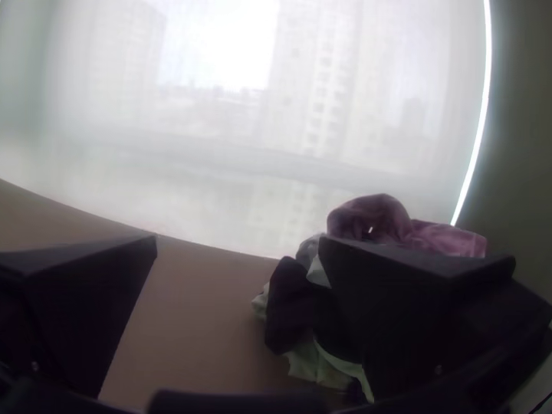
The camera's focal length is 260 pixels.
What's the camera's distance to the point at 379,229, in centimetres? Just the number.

34.3

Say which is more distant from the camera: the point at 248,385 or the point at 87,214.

point at 87,214

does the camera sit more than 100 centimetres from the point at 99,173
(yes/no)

no

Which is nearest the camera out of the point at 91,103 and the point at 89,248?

point at 89,248

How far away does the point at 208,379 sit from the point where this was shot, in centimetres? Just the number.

28.1

